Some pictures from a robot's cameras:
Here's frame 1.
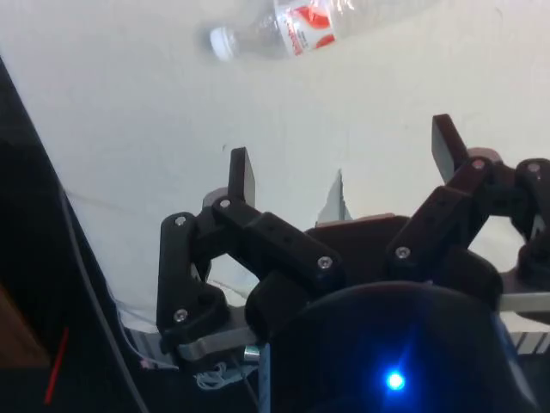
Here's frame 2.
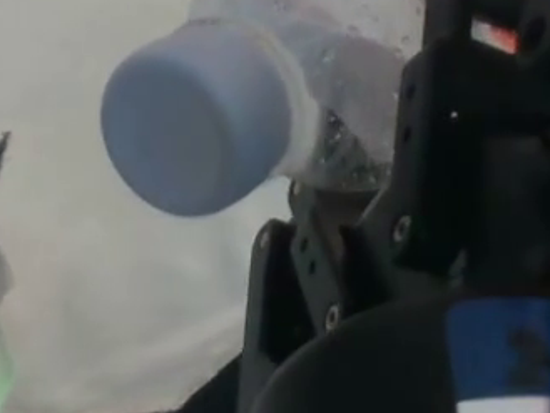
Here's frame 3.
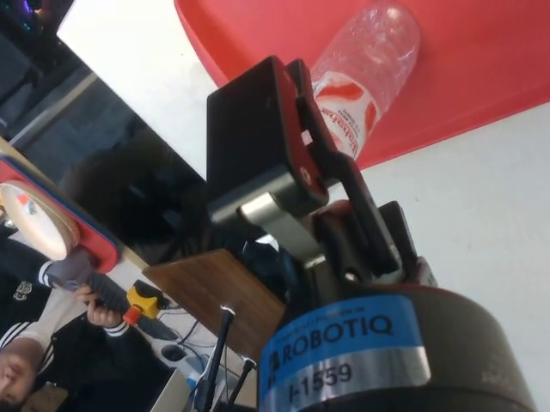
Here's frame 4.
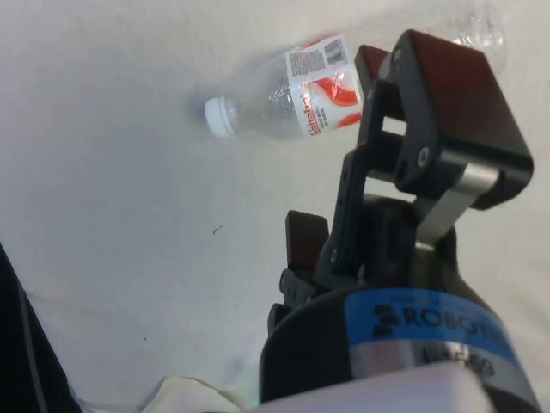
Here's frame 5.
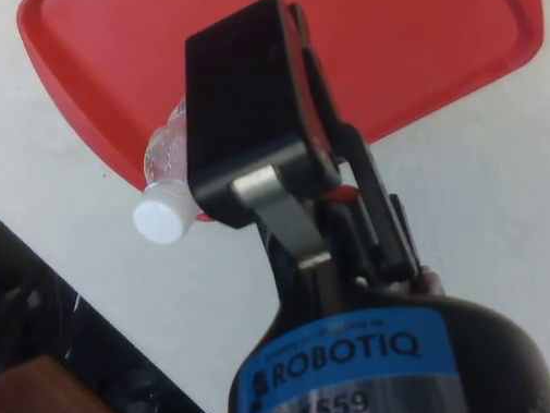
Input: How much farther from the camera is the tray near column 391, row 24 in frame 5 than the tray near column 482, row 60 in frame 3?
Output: 8.2 cm.
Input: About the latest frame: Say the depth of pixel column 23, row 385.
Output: About 99.2 cm.
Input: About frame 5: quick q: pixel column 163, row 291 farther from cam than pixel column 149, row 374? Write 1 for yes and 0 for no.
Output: 0
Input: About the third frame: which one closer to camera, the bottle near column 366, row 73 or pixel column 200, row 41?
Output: The bottle near column 366, row 73.
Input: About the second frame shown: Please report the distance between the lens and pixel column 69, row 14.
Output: About 48.8 cm.
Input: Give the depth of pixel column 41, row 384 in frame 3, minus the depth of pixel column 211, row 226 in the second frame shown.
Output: 103.6 cm.
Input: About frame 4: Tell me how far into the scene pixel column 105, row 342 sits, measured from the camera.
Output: About 67.4 cm.
